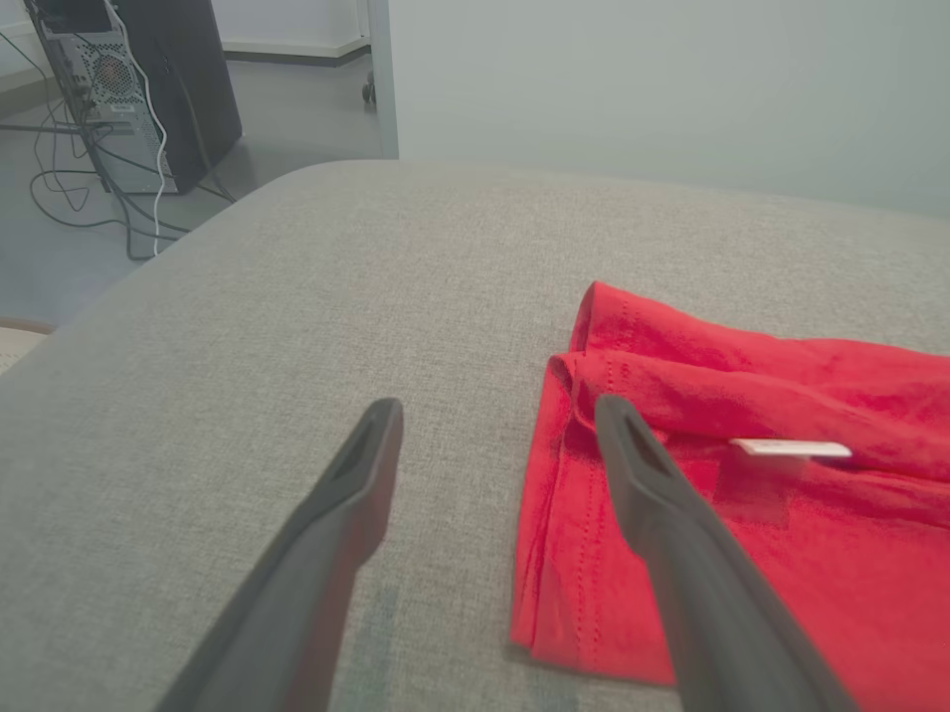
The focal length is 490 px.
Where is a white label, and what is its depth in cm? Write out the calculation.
Position in the image: (762, 446)
Edges: (739, 447), (849, 449)
Size in pixels = √((849 − 739)² + (449 − 447)²) = 110 px
True size ≈ 3.8 cm
Depth = focal length × true size / size in pixels = 490 × 3.8 / 110 = 16.9 cm
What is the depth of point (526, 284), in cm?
26.2
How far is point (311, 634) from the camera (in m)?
0.061
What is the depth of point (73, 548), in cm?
15.6
